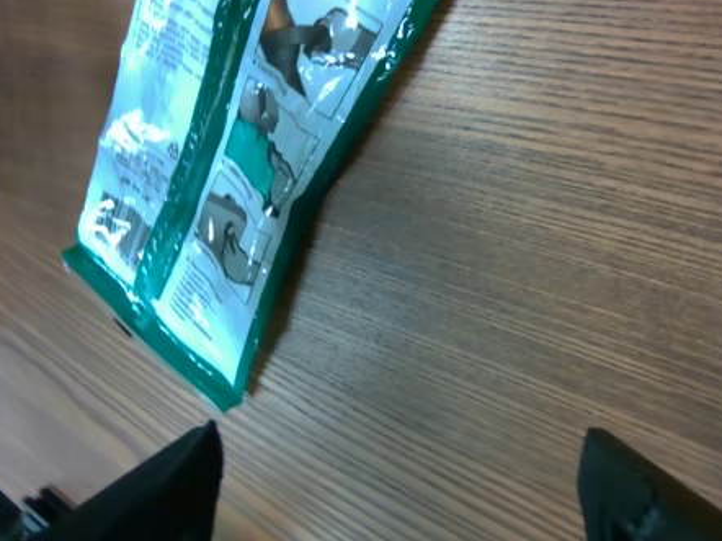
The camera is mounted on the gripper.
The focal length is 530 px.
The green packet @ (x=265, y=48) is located 0.17 m from the end effector's fingertips.
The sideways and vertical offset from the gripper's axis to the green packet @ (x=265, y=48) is 0.05 m left and 0.06 m up.
